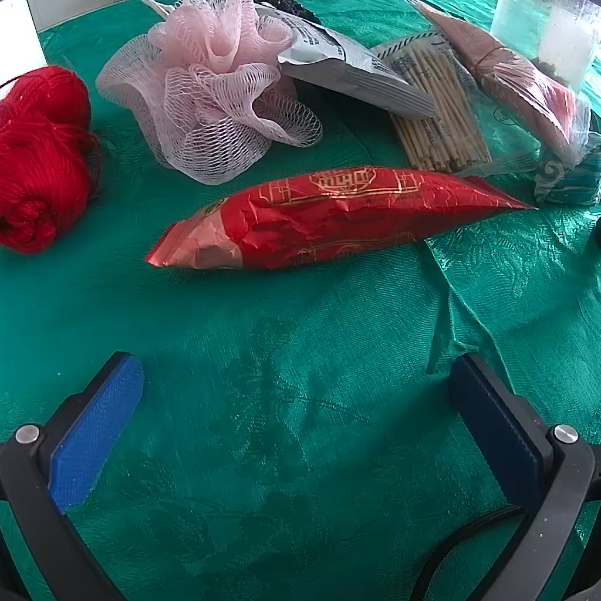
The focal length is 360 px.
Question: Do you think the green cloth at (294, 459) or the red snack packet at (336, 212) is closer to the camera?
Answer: green cloth

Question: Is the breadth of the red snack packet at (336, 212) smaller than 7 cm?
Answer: yep

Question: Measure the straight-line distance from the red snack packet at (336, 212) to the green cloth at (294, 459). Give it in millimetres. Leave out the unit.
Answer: 81

